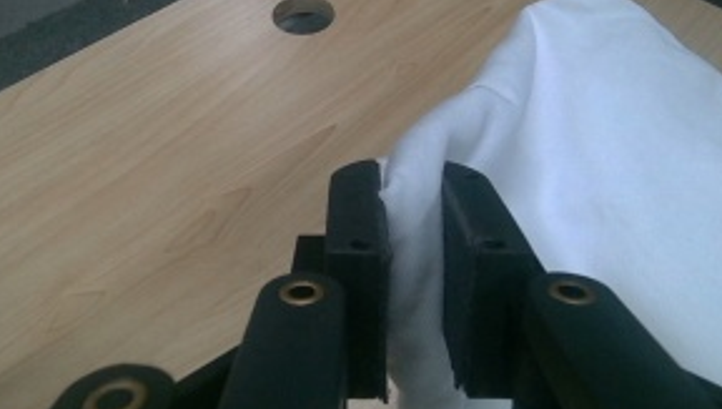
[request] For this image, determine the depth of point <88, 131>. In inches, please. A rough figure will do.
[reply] From the viewpoint of this photo, point <88, 131> is 14 in away.
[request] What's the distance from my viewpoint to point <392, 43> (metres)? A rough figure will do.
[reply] Relative to the camera, point <392, 43> sits at a depth of 0.41 m.
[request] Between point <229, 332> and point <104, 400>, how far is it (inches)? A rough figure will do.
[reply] distance from point <104, 400> to point <229, 332> is roughly 9 in
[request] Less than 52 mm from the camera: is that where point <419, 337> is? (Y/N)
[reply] N.
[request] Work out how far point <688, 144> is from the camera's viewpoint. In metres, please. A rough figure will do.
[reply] Point <688, 144> sits 0.14 m from the camera.
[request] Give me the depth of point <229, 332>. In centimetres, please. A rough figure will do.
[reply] The estimated depth of point <229, 332> from the camera is 28 cm.
